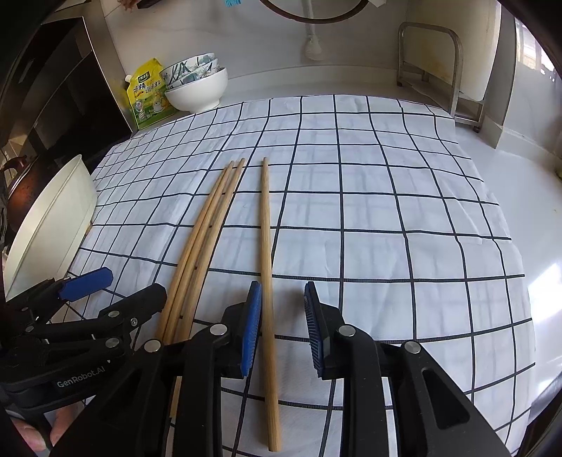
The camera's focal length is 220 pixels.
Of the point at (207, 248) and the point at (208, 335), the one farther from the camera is the point at (207, 248).
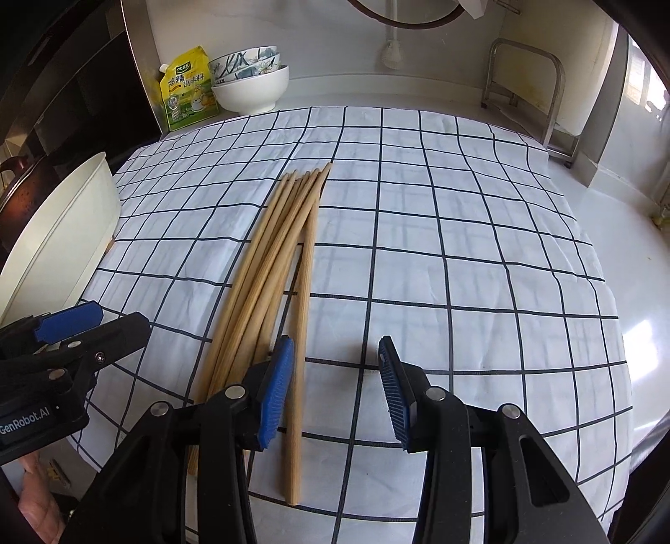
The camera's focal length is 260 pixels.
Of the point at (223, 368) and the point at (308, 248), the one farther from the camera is the point at (308, 248).
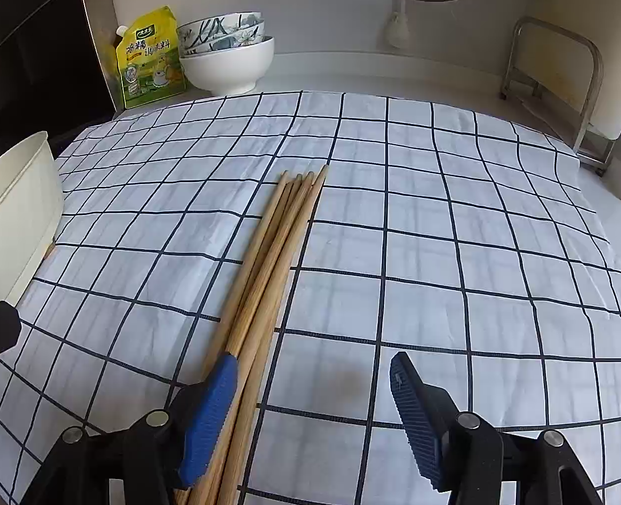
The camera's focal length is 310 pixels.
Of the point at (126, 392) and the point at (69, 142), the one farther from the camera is the point at (69, 142).
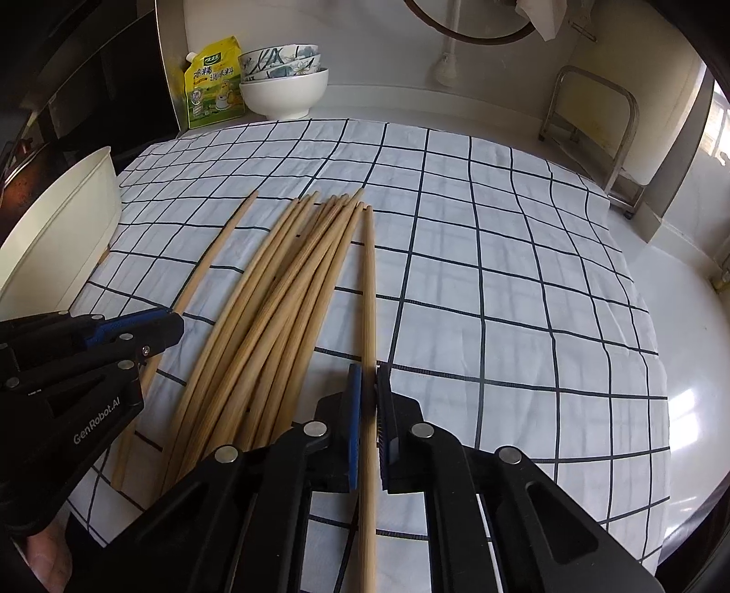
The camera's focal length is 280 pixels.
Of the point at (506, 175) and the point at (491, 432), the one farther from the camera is the point at (506, 175).
